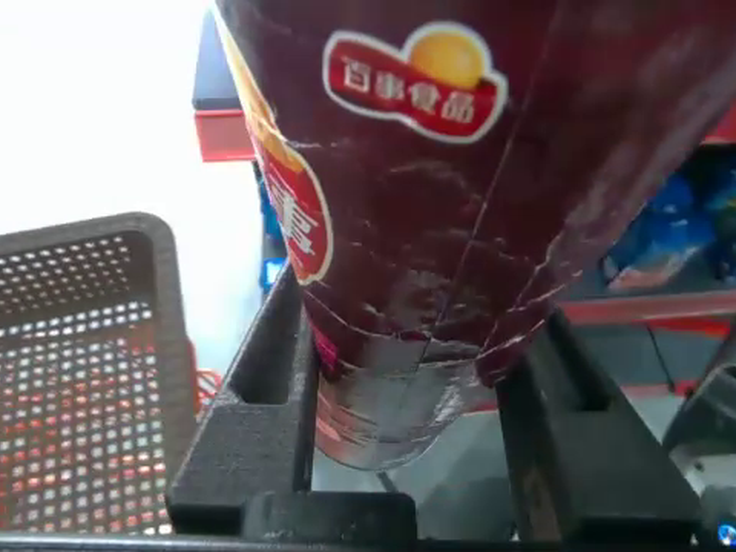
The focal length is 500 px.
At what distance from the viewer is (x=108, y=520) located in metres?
0.38

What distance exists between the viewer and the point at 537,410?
0.08m

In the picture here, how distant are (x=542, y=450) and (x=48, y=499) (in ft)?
1.42

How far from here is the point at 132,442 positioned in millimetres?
405

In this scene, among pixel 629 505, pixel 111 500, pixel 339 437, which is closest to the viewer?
pixel 629 505

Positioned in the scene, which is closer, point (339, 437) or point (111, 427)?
point (339, 437)

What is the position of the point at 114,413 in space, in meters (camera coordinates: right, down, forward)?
(-0.212, 0.114, 0.418)

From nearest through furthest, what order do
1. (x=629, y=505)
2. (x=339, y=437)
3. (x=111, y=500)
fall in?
(x=629, y=505), (x=339, y=437), (x=111, y=500)

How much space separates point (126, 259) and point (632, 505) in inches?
17.90

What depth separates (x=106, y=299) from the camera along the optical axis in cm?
46.7

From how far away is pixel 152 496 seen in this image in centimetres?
38.6

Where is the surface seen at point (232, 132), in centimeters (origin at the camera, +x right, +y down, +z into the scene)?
(-11.4, -12.1, 42.5)

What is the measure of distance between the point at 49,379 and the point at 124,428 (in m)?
0.08

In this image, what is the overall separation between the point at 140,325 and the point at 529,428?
17.49 inches

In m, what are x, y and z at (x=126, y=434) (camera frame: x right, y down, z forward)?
(-0.197, 0.129, 0.409)

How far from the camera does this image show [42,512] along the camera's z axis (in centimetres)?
37.7

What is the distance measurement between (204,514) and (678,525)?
60 millimetres

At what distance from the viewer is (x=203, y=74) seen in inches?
16.70

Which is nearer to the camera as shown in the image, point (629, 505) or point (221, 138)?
point (629, 505)

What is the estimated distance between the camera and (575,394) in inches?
3.29

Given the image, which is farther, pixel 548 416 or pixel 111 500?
pixel 111 500

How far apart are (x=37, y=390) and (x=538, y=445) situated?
46.8 centimetres

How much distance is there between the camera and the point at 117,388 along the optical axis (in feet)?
1.41
